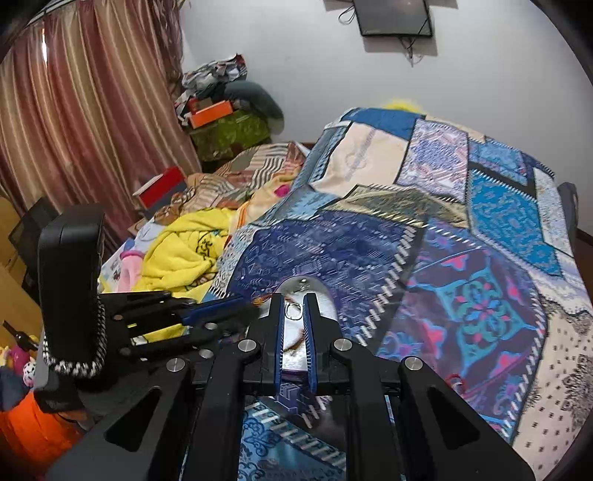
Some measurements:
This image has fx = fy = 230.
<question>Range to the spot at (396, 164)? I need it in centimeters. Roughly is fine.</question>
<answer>49 cm</answer>
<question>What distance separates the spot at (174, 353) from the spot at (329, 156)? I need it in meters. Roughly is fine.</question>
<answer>0.52 m</answer>
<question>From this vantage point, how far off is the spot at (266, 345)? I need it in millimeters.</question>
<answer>85 mm</answer>
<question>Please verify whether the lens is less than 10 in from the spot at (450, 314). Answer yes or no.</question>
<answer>Yes</answer>
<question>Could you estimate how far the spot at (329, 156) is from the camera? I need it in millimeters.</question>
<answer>517 mm</answer>
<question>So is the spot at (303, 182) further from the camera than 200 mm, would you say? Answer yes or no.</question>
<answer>Yes</answer>
